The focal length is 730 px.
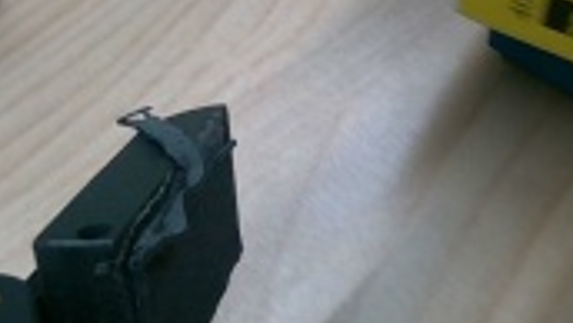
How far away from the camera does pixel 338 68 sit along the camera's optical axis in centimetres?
15.0

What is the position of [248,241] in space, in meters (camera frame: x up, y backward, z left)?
(-0.014, -0.132, 0.006)

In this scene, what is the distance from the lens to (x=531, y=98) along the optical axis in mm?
137

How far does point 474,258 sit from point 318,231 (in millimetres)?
28

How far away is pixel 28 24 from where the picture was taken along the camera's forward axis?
0.560 ft

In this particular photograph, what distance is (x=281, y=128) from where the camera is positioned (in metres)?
0.144

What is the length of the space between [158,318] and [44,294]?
0.011 m

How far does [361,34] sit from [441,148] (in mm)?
33

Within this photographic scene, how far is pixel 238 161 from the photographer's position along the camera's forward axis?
0.464 feet

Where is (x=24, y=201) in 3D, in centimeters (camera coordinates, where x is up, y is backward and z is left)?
(-0.8, -14.5, 4.8)

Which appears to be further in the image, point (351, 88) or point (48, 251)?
point (351, 88)

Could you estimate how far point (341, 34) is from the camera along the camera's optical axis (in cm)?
15.4

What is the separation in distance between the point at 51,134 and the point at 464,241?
8.4 cm

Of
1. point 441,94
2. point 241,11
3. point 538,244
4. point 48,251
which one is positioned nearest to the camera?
point 48,251

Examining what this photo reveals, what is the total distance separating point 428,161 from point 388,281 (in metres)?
0.025

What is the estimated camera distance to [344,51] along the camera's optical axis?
5.98 inches

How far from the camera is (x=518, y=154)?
5.16 inches

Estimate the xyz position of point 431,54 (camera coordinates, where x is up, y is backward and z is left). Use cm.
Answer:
(2.2, -14.7, -3.0)

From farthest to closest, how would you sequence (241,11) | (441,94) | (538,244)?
(241,11), (441,94), (538,244)

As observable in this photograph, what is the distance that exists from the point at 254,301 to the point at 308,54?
5.5 cm

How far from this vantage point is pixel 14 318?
0.234ft

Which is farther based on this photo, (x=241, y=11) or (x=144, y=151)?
(x=241, y=11)

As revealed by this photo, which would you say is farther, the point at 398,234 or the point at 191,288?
the point at 398,234
